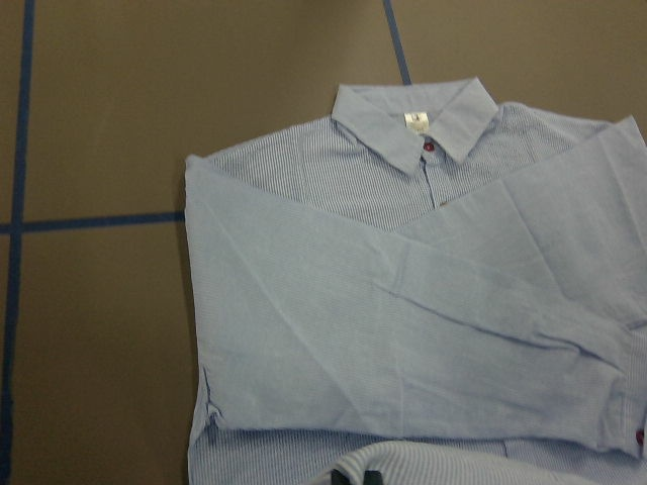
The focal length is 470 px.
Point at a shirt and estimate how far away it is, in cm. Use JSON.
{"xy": [345, 164], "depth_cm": 48.9}
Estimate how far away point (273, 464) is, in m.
0.381
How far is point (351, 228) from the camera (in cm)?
45.8
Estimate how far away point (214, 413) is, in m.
0.385
